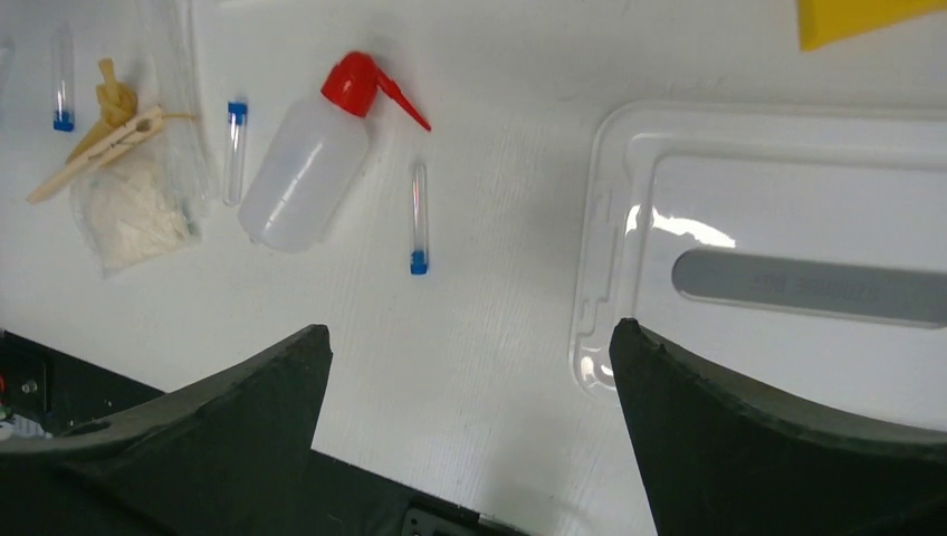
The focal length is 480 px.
(1) How far ahead, along the approach direction, is the bottle at (317, 151) from the gripper fingers in metres? A rough figure will do. Answer in JSON.
Solution: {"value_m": 0.19}
(2) Looking down the gripper's axis, how far ahead of the tips is the red nozzle in metres? A rough figure will do. Answer in JSON.
Solution: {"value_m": 0.22}
(3) Give the lateral move that would center the gripper on the red nozzle. In metres, please. A rough figure will do. Answer in JSON. Count left as positive.
Solution: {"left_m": 0.08}
